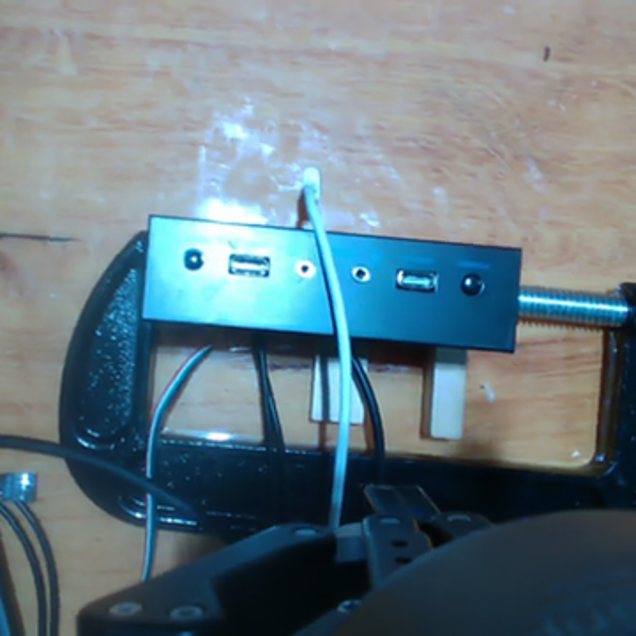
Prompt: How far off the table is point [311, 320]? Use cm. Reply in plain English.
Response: Its height is 8.0 cm.

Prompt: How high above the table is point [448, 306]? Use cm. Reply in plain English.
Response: It's 8.0 cm up.

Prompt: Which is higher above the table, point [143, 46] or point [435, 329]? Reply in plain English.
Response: Point [435, 329] is higher.

